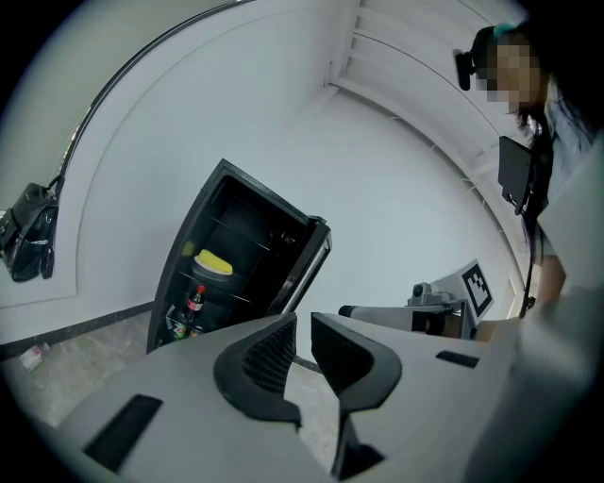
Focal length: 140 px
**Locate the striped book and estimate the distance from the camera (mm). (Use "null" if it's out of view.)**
null

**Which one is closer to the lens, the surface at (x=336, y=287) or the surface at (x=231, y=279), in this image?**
The surface at (x=231, y=279)

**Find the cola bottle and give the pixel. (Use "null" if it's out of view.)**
(x=195, y=304)

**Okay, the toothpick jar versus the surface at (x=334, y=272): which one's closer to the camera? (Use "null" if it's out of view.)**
null

